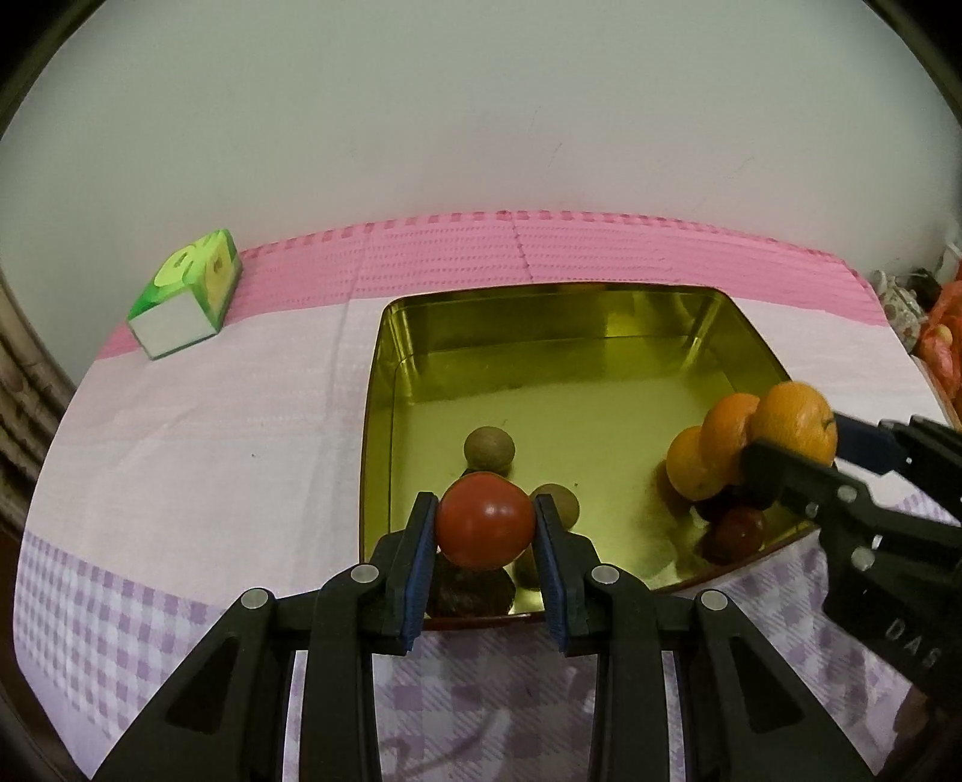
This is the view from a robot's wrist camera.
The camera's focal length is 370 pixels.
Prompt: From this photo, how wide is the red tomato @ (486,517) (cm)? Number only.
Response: 2.9

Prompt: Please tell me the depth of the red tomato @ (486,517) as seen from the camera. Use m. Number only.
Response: 0.102

